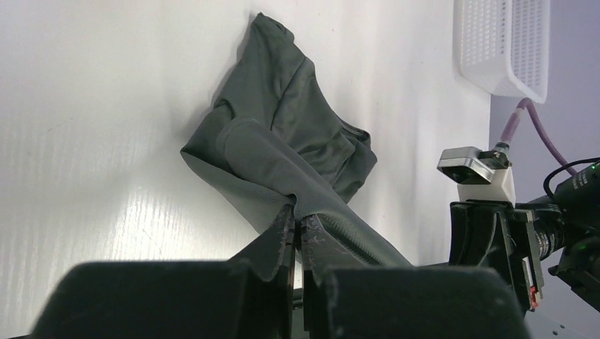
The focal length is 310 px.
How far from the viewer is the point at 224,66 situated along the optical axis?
313mm

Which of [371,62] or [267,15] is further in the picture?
[371,62]

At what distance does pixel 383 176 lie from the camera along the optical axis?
0.483 meters

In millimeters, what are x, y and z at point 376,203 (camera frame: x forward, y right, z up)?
(473, 117, -47)

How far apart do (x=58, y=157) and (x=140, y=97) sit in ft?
0.258

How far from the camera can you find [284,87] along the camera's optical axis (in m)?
0.347

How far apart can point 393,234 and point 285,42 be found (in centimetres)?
34.0

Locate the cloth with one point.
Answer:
[283,155]

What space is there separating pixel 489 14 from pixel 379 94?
0.336 meters

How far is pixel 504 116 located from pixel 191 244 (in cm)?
82.1

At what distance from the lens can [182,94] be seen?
0.288m

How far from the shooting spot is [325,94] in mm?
403

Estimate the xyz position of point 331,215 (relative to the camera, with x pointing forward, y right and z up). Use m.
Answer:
(0.150, 0.015, -0.021)

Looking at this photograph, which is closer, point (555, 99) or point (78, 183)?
point (78, 183)

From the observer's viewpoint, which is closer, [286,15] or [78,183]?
[78,183]

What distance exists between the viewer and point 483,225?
29.1cm

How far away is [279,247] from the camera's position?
91 mm

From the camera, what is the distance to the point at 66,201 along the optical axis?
23.3 centimetres
